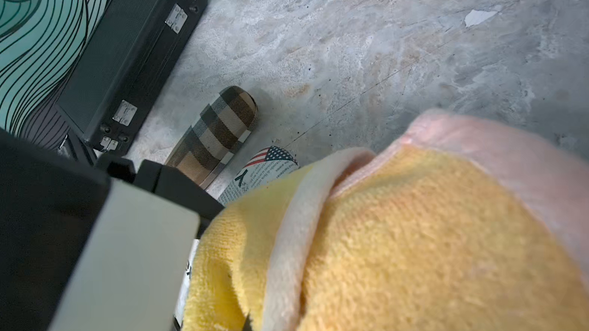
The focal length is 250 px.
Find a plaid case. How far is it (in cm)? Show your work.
Position in the image: (213, 139)
Edges: (196, 120), (236, 151)
Apparent size = √((236 − 196)² + (151 − 120)²) = 51 px
Actual size ≈ 5.8 cm
Depth = focal length × actual size / apparent size = 250 × 5.8 / 51 = 28.4 cm
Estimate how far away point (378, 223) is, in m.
0.071
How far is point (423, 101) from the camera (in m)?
0.222
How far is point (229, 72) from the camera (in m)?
0.364
